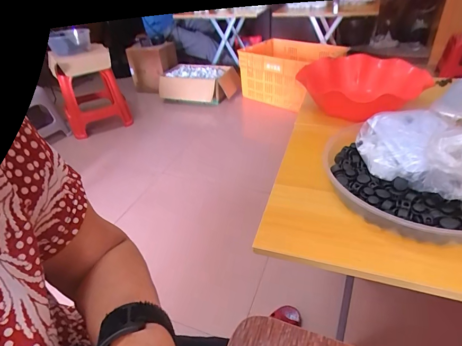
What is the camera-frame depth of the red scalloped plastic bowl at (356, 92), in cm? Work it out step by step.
Edges: (309, 93), (434, 79)
Real size parallel to the image plane ≈ 25.8 cm
Size in pixels = √((434 - 309)² + (93 - 79)²) = 126 px
Focal length ≈ 300 px
Depth = focal length · real size / size in pixels = 300 · 25.8 / 126 = 61.4 cm
